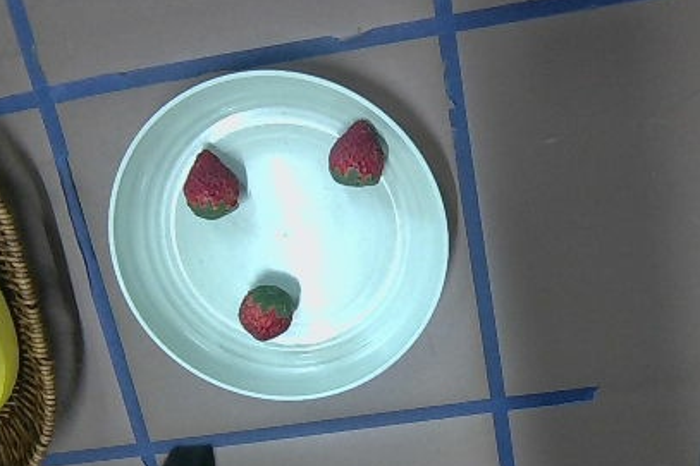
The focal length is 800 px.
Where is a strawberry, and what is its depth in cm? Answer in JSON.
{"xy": [356, 160], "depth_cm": 43.5}
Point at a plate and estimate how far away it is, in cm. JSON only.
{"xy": [360, 255], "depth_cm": 48.0}
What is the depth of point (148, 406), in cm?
52.8
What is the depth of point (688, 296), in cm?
48.3
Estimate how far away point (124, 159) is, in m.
0.449
